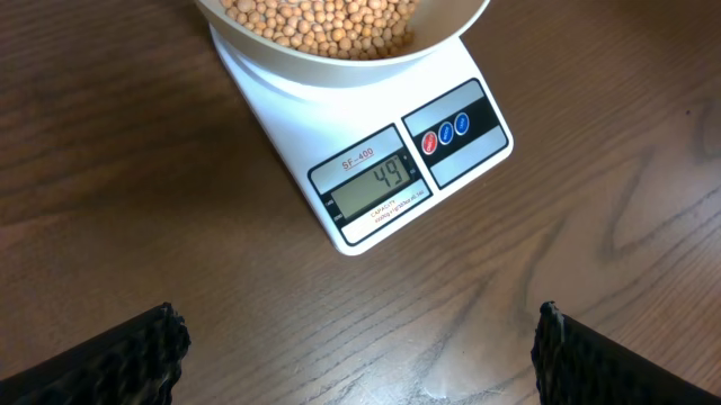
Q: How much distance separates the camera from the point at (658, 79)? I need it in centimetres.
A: I'd estimate 33.8 cm.
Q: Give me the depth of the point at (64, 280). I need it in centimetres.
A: Close to 19.4 cm.
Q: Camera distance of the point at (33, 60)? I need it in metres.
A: I'd say 0.205 m.
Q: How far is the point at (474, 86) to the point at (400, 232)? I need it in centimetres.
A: About 11.8 cm.
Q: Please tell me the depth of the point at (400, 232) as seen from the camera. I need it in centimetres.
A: That's 25.0 cm.
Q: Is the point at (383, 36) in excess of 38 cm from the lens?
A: No.
